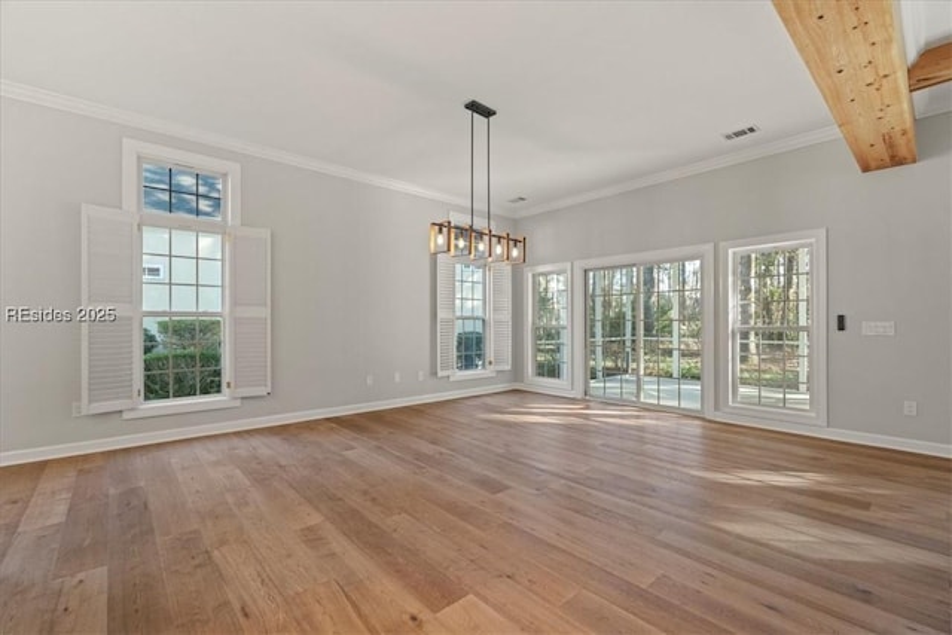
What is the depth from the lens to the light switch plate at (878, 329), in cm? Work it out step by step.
Edges: (861, 328), (895, 328)
Actual size across the view ≈ 32.0 cm
Apparent size = 895 - 861 = 34 px
Focal length ≈ 410 px
Depth = focal length · actual size / apparent size = 410 · 32.0 / 34 = 385.9 cm
